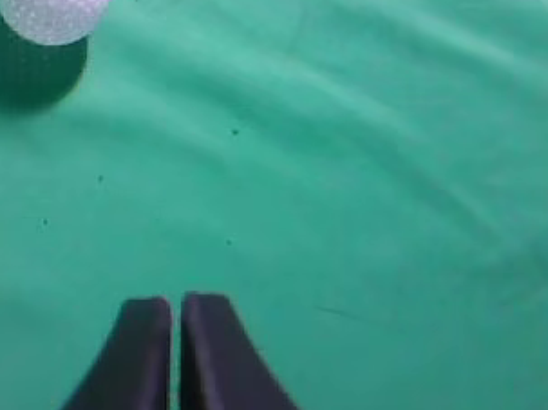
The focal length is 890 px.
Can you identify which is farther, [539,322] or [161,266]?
[539,322]

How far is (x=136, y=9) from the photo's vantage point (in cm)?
32.7

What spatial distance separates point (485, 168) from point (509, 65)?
0.049 meters

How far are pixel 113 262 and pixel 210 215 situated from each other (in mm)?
39

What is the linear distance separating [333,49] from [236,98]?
47 mm

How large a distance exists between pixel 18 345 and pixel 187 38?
12.8 centimetres

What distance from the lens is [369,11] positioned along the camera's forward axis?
1.179 ft

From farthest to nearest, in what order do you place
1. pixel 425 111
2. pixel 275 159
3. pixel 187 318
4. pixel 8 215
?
pixel 425 111 → pixel 275 159 → pixel 8 215 → pixel 187 318

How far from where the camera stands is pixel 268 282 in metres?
0.311

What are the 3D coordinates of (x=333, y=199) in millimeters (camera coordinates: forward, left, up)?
(329, -21, 2)

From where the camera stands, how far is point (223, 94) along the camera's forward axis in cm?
32.7

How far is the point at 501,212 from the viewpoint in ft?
1.147

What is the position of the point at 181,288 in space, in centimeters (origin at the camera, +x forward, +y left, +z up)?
(30.1, 3.1, -2.8)

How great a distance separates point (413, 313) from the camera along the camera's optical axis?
32.5 cm

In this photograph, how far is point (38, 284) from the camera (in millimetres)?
286

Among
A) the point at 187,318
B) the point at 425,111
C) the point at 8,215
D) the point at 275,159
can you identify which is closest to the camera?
the point at 187,318

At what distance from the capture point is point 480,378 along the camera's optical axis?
1.067 feet

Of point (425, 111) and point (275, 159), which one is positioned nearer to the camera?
point (275, 159)

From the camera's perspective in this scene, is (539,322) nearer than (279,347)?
No

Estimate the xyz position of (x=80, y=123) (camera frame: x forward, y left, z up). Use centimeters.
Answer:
(30.6, 6.8, 2.8)

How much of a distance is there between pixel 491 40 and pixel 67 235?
0.633 feet

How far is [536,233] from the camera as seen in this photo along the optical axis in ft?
1.153
